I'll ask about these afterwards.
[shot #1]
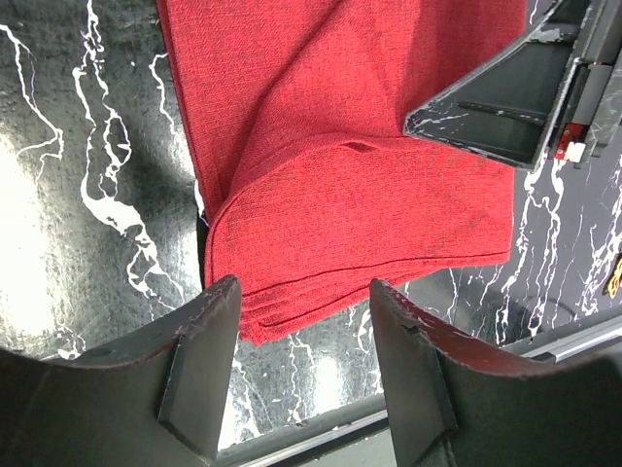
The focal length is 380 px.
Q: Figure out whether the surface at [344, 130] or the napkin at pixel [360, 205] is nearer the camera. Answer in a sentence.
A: Of the napkin at pixel [360, 205] and the surface at [344, 130], the shallower in depth is the surface at [344, 130].
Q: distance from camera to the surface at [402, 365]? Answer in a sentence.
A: By my estimate, the surface at [402, 365] is 0.103 meters from the camera.
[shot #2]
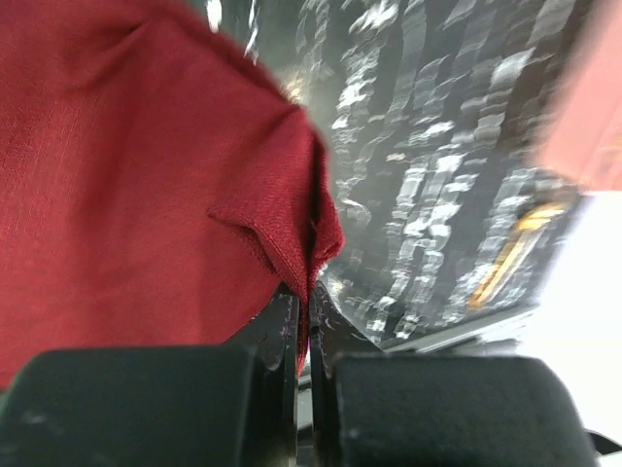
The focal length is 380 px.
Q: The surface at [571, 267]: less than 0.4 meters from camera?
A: no
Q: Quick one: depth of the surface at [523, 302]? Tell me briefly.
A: The depth of the surface at [523, 302] is 0.698 meters.
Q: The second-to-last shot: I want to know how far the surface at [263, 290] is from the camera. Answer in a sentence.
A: The camera sees the surface at [263, 290] at a depth of 0.241 meters.
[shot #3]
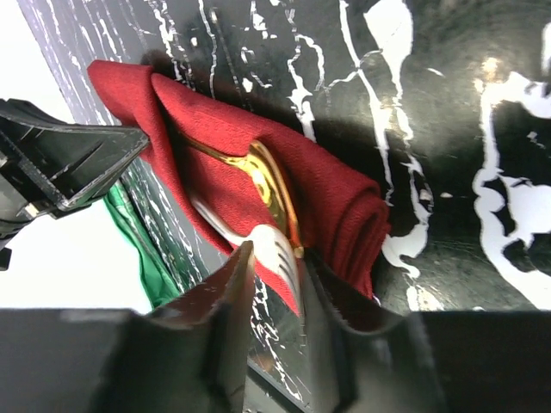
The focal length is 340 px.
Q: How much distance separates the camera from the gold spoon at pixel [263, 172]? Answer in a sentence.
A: Relative to the camera, the gold spoon at pixel [263, 172] sits at a depth of 0.138 meters.
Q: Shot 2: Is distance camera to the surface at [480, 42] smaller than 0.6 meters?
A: yes
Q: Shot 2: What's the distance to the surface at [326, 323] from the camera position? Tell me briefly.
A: The surface at [326, 323] is at a depth of 0.097 meters.
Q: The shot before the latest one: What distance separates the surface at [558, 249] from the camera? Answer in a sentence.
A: The range from the camera to the surface at [558, 249] is 0.655 meters.
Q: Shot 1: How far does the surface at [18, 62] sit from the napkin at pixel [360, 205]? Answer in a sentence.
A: The Euclidean distance from the napkin at pixel [360, 205] to the surface at [18, 62] measures 0.196 meters.
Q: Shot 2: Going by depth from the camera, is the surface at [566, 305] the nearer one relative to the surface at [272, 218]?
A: no
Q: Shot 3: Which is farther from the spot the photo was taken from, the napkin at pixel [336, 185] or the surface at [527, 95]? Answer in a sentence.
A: Between the napkin at pixel [336, 185] and the surface at [527, 95], the one lying at greater depth is the napkin at pixel [336, 185].
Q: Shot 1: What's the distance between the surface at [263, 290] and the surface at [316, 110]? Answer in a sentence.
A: In the real scene, the surface at [263, 290] and the surface at [316, 110] are separated by 0.115 meters, point to point.
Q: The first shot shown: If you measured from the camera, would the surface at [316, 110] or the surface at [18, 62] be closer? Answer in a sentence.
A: Looking at the surface at [316, 110] and the surface at [18, 62], what sits nearer the lens is the surface at [18, 62].
